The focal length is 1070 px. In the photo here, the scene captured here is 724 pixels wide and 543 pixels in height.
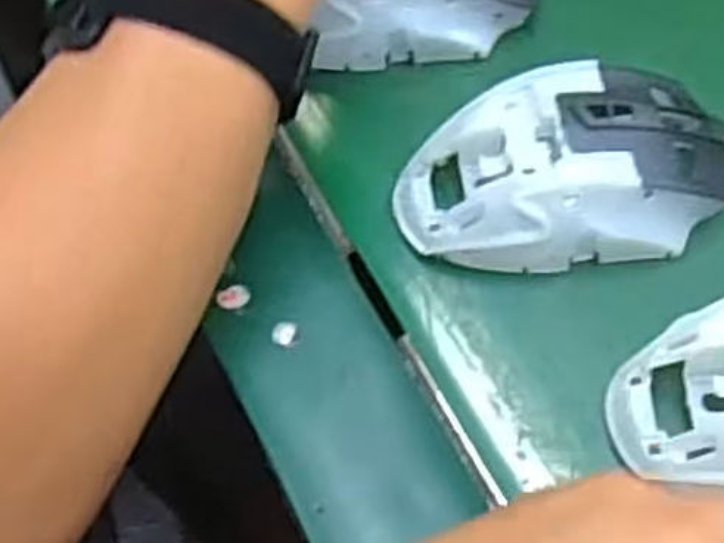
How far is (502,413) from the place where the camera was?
329mm

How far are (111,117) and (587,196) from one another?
0.143m

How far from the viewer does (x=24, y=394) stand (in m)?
0.282

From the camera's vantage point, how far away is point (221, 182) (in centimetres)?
31.8

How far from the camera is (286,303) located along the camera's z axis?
0.356 m

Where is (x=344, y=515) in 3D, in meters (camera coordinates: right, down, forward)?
(-0.004, 0.070, 0.315)

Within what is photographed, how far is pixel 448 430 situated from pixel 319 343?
2.02 inches

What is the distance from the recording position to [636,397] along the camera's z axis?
313mm

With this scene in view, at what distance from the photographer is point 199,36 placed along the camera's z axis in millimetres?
314

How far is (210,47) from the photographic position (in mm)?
314

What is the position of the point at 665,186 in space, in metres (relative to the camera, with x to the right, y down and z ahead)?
(0.100, -0.028, 0.340)

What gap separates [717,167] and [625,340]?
2.81 inches

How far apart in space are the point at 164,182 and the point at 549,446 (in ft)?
0.442

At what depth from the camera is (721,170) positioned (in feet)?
1.157

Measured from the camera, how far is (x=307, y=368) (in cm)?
34.2

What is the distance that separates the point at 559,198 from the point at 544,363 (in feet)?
0.174

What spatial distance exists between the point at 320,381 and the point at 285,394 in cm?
1.2

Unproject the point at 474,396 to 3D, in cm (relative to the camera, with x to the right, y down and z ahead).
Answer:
(3.6, 3.9, 33.5)
